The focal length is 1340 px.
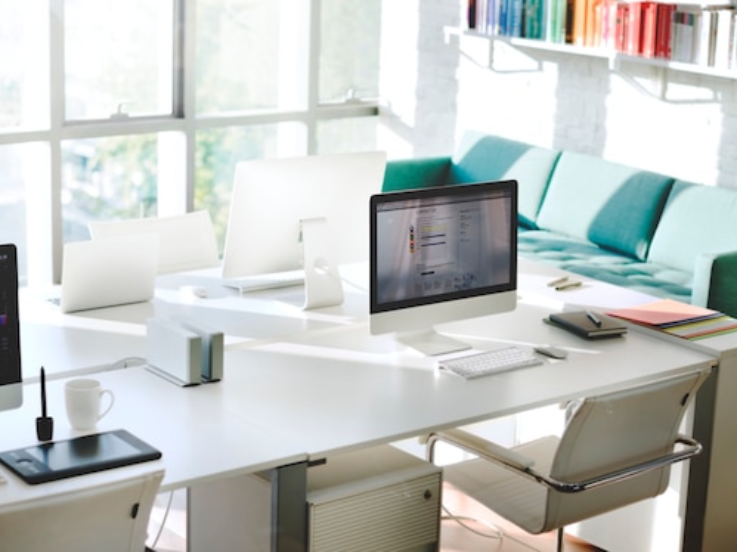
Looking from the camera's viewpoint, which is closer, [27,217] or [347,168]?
[347,168]

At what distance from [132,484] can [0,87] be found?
4259 millimetres

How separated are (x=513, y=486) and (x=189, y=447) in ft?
3.27

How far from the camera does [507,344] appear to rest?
397cm

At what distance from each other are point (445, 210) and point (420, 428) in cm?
80

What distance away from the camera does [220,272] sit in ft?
15.0

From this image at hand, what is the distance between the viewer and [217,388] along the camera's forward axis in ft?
11.3

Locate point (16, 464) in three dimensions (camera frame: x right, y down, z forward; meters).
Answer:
(-0.75, 0.40, 2.87)

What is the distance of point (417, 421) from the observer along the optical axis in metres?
3.31

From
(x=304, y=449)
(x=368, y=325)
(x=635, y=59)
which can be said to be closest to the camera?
(x=304, y=449)

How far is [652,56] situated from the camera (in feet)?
20.4

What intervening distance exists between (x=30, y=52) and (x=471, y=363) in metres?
3.58

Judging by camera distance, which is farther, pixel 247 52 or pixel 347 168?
pixel 247 52

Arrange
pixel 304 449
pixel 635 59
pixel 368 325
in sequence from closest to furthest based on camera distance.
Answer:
pixel 304 449 < pixel 368 325 < pixel 635 59

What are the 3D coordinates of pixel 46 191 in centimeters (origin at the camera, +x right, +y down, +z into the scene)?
(-159, -42, 659)

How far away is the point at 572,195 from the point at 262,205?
2708 millimetres

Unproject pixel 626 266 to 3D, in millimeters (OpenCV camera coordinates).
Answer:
(1168, -43, 6046)

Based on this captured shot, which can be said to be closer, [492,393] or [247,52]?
[492,393]

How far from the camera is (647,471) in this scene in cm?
356

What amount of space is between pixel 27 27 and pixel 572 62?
2.72 m

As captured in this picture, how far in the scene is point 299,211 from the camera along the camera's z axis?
425cm

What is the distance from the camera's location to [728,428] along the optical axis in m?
3.88

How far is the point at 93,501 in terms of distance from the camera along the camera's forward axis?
251cm
